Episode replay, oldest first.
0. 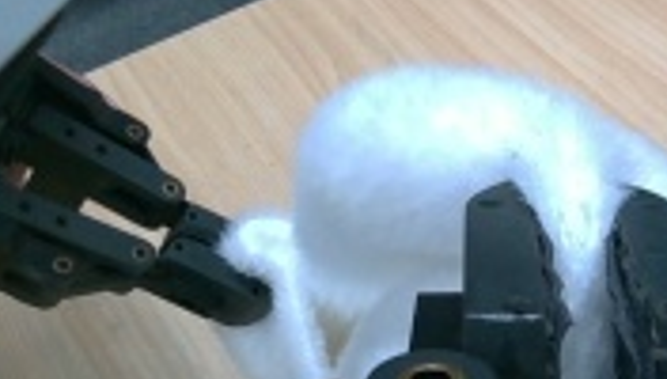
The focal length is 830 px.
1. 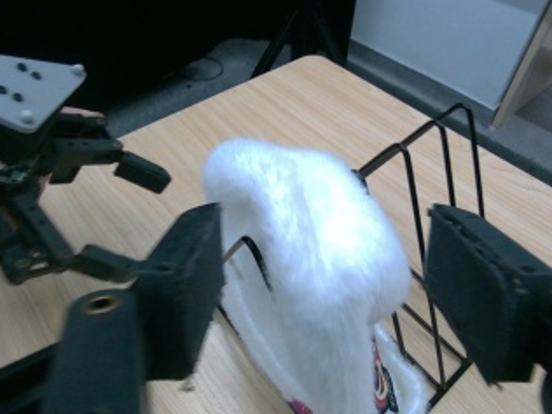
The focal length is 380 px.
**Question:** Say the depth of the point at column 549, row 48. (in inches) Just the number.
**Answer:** 43.9

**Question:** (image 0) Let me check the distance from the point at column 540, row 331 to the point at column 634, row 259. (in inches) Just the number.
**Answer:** 0.7

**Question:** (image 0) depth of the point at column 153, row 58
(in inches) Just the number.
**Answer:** 19.5

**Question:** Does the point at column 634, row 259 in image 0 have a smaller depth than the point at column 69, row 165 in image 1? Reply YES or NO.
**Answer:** YES

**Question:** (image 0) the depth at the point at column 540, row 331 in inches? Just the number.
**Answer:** 3.0

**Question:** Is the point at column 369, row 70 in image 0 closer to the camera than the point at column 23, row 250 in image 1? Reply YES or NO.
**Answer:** NO

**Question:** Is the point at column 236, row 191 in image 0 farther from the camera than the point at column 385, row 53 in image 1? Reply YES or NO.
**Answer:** NO

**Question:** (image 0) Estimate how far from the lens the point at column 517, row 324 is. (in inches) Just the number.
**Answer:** 3.0

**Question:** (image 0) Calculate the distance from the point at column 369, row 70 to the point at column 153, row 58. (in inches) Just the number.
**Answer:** 4.9

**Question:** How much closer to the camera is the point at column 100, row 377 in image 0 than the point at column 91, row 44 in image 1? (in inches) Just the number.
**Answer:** 34.9

